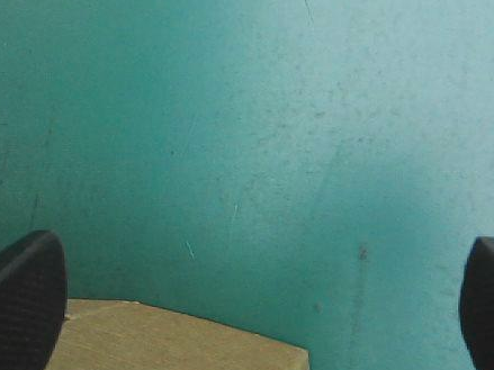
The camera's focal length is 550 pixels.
The gap from the gripper tips to the teal-green cover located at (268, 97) is around 19.5 cm.
